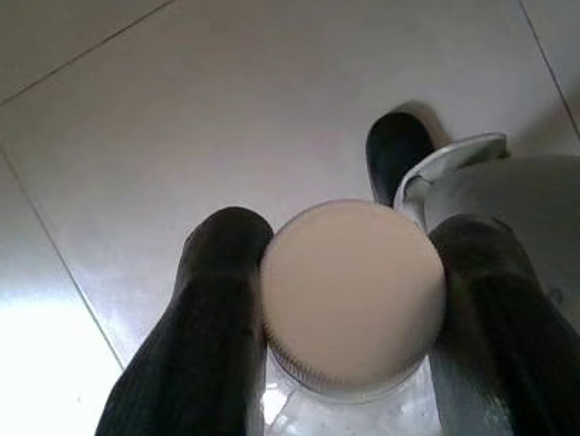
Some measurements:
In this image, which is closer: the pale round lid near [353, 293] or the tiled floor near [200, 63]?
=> The pale round lid
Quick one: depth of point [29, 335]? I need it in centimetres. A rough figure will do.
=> 72 centimetres
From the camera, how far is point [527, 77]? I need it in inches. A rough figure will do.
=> 22 inches
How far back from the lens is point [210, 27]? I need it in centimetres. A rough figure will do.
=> 60 centimetres
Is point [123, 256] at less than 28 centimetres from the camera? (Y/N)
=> N
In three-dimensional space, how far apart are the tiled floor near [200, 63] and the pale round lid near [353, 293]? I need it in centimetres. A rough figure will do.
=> 56 centimetres
